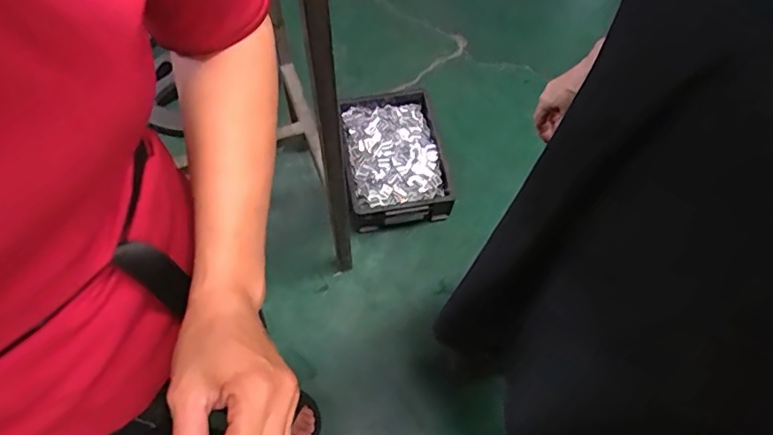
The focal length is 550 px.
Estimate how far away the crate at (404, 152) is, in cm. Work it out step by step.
Edge pixels: (382, 94), (403, 225)
True span ≈ 34.6 cm
Span in pixels = √((403 − 382)² + (225 − 94)²) = 133 px
Depth = focal length × true span ÷ span in pixels = 550 × 34.6 ÷ 133 = 143.1 cm
